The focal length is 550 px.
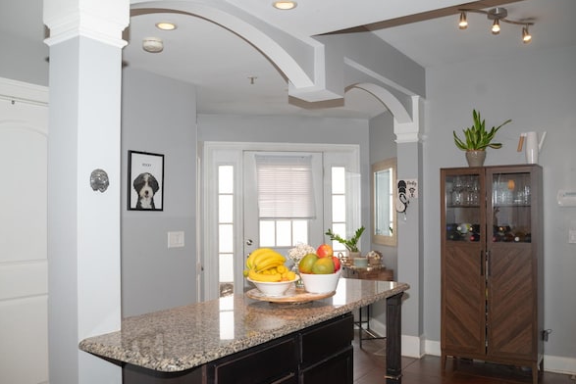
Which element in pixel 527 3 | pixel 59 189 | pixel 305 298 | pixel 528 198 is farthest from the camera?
pixel 528 198

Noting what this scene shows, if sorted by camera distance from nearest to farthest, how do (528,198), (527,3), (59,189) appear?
(59,189)
(527,3)
(528,198)

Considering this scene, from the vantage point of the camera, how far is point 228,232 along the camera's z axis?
21.6 feet

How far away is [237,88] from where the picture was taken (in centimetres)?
532

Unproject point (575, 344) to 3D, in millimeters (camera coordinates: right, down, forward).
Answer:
(2437, 1293, 4674)

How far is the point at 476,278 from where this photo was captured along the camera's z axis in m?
4.68

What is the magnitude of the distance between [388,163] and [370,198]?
776mm

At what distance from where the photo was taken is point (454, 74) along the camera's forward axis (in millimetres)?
5283

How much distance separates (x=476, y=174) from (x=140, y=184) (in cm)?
285

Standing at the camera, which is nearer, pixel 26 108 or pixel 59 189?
pixel 59 189

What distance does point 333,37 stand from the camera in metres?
3.86

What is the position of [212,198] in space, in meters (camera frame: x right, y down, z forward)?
(-0.90, 0.08, 6.52)

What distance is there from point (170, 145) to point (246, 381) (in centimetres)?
297

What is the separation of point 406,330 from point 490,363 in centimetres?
78

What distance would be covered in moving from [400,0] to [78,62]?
5.86 feet

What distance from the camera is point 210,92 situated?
5.44m

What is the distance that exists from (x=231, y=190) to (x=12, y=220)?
10.1 ft

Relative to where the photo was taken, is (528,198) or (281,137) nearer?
(528,198)

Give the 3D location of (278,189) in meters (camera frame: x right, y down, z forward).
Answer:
(-0.12, -0.03, 6.75)

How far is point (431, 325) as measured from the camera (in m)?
5.30

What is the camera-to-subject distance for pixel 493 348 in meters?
4.59

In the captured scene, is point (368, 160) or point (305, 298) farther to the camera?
point (368, 160)

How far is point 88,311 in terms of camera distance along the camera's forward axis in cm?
210
